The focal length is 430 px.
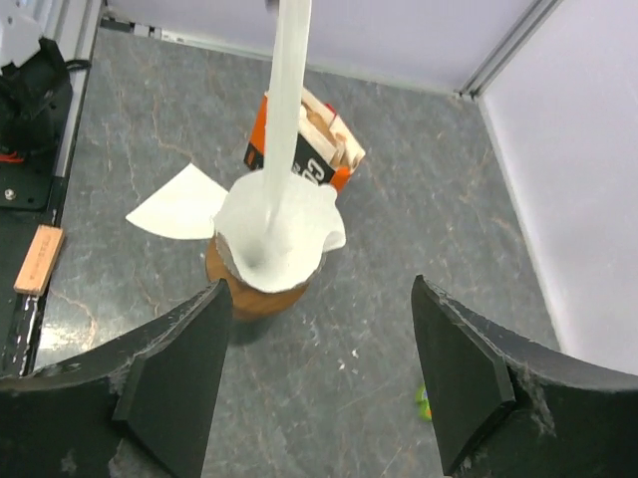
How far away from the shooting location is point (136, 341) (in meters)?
0.091

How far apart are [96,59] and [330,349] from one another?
1.719ft

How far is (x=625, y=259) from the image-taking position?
1.979 ft

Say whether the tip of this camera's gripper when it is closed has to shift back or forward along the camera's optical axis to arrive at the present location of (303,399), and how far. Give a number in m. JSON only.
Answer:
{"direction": "forward", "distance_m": 0.349}

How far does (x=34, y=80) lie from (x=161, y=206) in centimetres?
18.8

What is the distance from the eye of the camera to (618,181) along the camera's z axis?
62.1cm

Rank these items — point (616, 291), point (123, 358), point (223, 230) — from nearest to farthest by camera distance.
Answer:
point (123, 358)
point (223, 230)
point (616, 291)

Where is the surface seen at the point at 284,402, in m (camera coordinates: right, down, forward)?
(-0.039, 0.187, 0.490)

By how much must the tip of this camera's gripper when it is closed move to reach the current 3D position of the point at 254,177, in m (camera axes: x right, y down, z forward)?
(-0.053, -0.067, 0.202)

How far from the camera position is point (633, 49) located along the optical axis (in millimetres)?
614

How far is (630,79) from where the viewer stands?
0.616 meters

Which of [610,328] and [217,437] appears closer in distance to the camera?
[217,437]

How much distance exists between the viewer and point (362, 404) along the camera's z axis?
0.517 metres

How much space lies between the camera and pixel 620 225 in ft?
2.017

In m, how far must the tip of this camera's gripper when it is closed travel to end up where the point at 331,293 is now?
0.426

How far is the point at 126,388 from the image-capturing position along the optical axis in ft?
0.231

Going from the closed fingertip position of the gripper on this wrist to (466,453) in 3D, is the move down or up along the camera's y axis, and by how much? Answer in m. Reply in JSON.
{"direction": "down", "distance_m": 0.029}

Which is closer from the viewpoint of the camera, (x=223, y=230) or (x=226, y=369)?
(x=223, y=230)

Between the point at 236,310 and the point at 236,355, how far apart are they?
0.431 feet

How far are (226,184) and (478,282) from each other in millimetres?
404

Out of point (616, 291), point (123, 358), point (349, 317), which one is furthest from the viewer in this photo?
point (616, 291)

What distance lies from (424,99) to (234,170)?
1.381 feet

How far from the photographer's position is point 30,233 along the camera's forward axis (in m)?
0.481

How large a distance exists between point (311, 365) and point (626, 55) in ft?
2.090

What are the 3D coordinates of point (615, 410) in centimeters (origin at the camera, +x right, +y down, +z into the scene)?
(3.2, 1.8, 4.5)

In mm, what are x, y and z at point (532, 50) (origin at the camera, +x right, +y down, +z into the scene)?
(397, -350, 788)

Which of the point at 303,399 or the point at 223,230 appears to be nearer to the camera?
the point at 223,230
